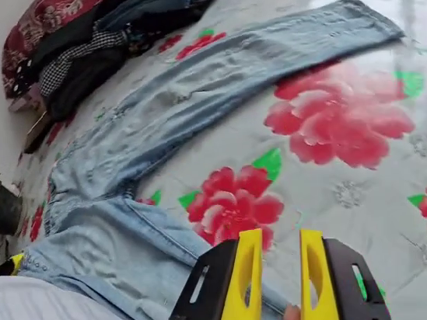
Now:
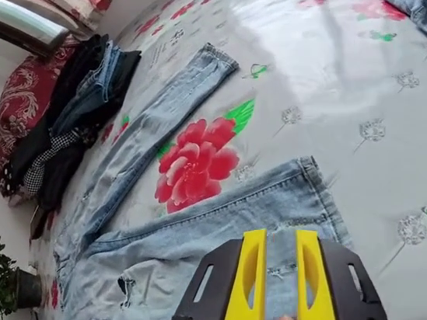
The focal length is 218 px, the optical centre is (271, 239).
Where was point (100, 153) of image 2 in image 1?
[156, 63]
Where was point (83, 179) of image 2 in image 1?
[119, 89]
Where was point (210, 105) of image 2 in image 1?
[367, 58]
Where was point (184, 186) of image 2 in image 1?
[333, 132]
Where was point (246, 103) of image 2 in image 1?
[419, 80]
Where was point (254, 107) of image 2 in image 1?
out of view
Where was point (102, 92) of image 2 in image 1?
out of view
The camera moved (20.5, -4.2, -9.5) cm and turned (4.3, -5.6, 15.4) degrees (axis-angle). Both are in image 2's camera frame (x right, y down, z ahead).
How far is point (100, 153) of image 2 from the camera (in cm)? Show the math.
Same point in image 1: (156, 63)
Lens distortion: too large to triangulate
Depth by eye ≈ 54.1 cm
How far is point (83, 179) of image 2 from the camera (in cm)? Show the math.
Same point in image 1: (119, 89)
Lens distortion: too large to triangulate
Depth by eye ≈ 57.4 cm
